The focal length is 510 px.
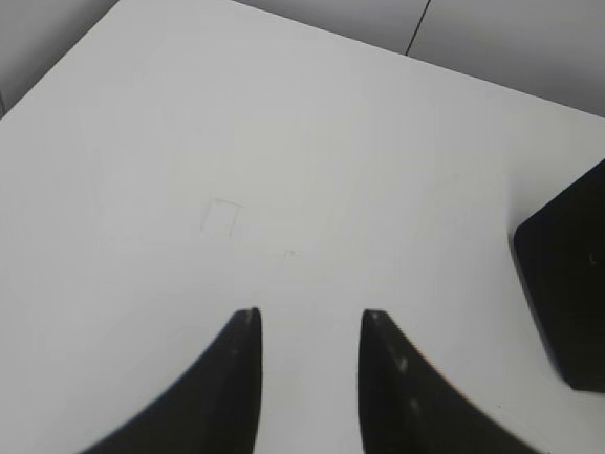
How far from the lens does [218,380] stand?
0.281ft

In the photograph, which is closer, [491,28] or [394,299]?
[394,299]

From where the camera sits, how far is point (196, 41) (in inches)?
23.48

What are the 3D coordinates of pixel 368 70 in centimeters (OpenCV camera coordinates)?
(8.2, -19.3, 63.1)

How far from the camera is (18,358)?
338mm

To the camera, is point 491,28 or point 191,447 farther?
point 491,28

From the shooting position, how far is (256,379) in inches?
4.24

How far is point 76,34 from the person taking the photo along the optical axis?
1.862 ft

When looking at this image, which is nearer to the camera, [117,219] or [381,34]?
[117,219]

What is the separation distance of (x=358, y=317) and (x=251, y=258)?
0.098 meters

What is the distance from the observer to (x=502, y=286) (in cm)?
45.5

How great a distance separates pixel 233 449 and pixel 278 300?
1.063 feet

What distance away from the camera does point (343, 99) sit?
582 millimetres

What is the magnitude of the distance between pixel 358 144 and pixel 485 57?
0.980 feet

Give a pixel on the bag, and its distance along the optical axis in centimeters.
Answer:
(584,287), 40.1 centimeters

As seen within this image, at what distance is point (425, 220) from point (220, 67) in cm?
28.2

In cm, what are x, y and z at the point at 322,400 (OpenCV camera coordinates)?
(1.4, 11.9, 36.1)

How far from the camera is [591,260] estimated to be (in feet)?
1.298
